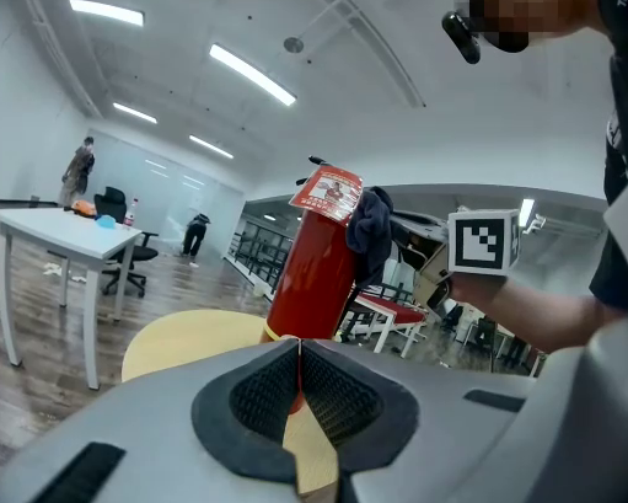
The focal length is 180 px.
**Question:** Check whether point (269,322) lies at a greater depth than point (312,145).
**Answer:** no

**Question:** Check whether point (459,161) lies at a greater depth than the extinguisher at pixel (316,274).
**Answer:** yes

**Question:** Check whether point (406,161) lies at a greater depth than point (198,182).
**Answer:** no

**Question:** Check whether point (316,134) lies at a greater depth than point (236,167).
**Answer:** no

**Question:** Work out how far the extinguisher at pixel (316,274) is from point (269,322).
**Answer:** ~0.4 ft

